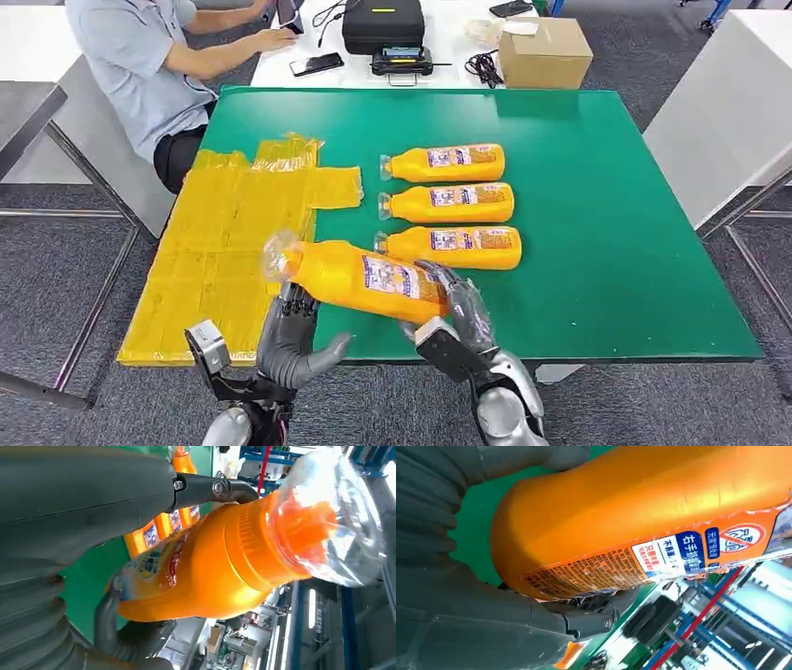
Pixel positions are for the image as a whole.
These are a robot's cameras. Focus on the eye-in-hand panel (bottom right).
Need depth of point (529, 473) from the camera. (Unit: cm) Somewhere near 25.1 cm.
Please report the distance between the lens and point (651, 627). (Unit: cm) Roughly 91.2 cm.
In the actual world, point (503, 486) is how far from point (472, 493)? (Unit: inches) It's about 1.4 in.
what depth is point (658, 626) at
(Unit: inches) Point (658, 626) sits about 36.1 in away.
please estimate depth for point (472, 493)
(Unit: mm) It's roughly 223 mm from the lens.
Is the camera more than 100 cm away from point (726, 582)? Yes.
